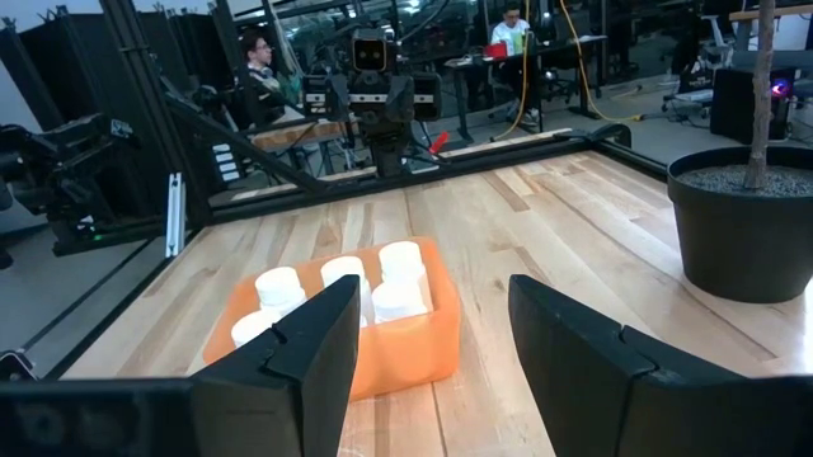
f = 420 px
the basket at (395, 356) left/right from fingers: 17 mm to the left
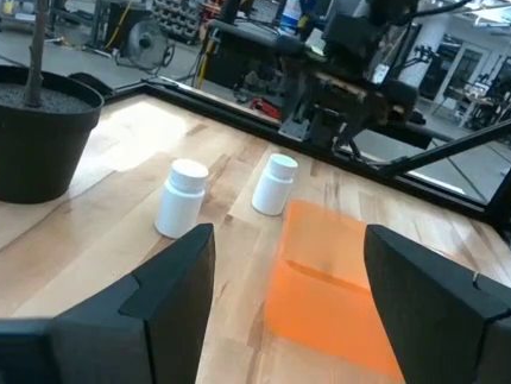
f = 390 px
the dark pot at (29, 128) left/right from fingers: 200 mm to the left
